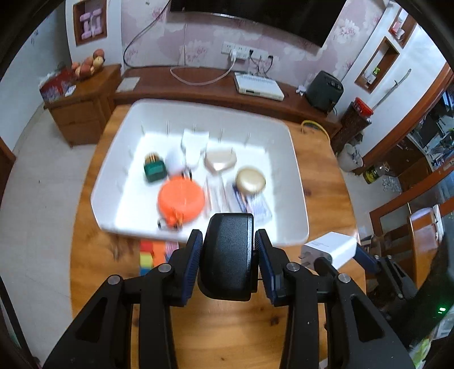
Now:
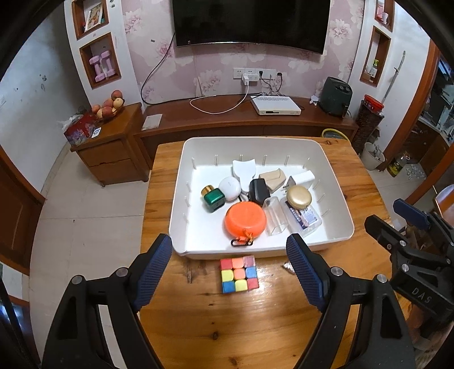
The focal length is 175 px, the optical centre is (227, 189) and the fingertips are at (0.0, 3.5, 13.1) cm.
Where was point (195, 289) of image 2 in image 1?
[120, 268]
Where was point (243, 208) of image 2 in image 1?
[178, 185]
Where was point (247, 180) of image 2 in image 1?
[195, 155]
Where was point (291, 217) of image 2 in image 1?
[235, 204]
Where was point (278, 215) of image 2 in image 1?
[221, 199]
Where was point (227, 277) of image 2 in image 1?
[146, 261]
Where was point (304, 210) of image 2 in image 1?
[252, 198]
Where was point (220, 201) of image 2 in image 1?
[160, 174]
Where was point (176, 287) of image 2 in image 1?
[103, 262]
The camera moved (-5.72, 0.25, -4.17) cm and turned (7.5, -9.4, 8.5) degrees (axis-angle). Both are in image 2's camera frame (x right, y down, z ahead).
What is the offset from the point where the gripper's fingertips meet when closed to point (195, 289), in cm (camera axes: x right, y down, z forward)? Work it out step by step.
In image 1: (120, 268)
Lens distortion: too large to triangulate
Depth ≈ 27.0 cm
Right of the camera ≈ -5.7 cm
Down from the camera ≈ 17.6 cm
Offset = (right, down, depth) - fingertips = (-5.7, 17.6, 27.0) - (0.0, 3.5, 13.1) = (-5.7, 14.1, 13.9) cm
Would closing now pinch that exact spot? no
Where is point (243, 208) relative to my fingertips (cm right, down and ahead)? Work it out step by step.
In image 1: (178, 185)
Lens distortion: small
Corrected for the turn = (178, 185) rotated by (-7.5, 9.4, -8.5) degrees = (209, 213)
Parallax in x = 209 - 243 = -34 px
Pixels from centre = 209 - 227 = -18 px
Depth = (focal length * move right - pixels from centre * move ahead) / parallax = (175 * (-5.72) - (-18) * (-4.17)) / (-34) = (-1001 - 75.06) / (-34) = -1076.06 / (-34) = 31.6 cm
Right of the camera = (x - centre x) * depth / focal length = (243 - 227) * 31.6 / 175 = 2.9 cm
Down from the camera = (y - centre y) * depth / focal length = (208 - 189) * 31.6 / 175 = 3.4 cm
Offset = (right, down, depth) - fingertips = (2.9, 3.4, 31.6) - (0.0, 3.5, 13.1) = (2.9, -0.1, 18.5) cm
Would closing now pinch that exact spot? no
